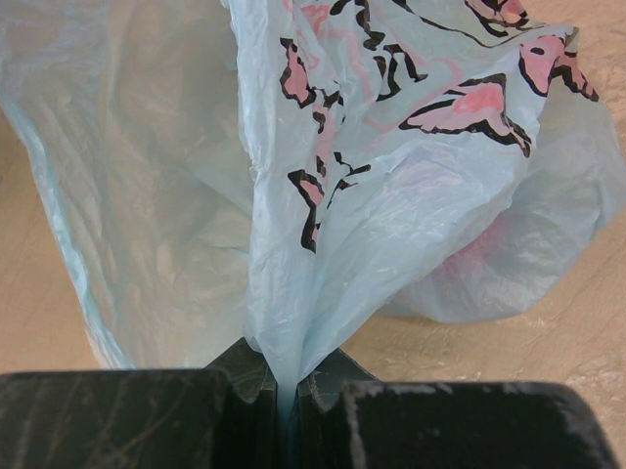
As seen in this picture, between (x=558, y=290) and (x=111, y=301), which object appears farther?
(x=111, y=301)

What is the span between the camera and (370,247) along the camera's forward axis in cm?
10.4

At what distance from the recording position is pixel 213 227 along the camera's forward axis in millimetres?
296

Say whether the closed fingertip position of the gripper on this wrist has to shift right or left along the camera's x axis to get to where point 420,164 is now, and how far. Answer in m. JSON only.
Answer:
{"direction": "right", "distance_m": 0.038}

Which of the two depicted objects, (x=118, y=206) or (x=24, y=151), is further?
(x=24, y=151)

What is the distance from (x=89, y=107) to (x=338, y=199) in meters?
0.255

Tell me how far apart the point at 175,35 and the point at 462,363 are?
289mm

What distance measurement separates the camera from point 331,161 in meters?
0.116

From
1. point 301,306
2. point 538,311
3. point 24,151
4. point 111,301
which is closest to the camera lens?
point 301,306

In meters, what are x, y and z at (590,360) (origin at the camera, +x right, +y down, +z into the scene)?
(0.162, 0.074, 0.253)

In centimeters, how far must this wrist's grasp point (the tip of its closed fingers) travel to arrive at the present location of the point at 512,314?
13.7

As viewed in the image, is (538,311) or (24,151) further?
(24,151)

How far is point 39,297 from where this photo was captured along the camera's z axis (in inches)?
12.49

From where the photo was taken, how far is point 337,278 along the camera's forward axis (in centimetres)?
10.1

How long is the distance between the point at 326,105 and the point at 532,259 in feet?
0.470

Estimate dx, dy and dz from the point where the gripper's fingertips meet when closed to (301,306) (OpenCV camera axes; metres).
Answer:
(0.006, -0.013, -0.057)

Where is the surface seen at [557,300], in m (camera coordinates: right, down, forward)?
(0.148, 0.040, 0.262)

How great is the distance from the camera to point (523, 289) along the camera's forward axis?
0.714 feet

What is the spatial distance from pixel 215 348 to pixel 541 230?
204 millimetres

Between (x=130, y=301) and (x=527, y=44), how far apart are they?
0.270 m

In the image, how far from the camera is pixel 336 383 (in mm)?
78

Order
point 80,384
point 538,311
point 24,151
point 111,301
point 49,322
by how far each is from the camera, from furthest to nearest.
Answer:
point 24,151 > point 49,322 > point 111,301 > point 538,311 > point 80,384

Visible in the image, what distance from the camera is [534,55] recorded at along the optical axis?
16.6 centimetres

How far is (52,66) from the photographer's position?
283 mm

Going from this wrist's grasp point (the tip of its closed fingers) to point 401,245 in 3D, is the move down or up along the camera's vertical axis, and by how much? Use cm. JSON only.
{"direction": "up", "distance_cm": 2.6}

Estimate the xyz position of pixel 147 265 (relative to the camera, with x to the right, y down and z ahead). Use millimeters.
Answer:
(-116, 21, 290)

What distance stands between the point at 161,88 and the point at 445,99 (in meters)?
0.224
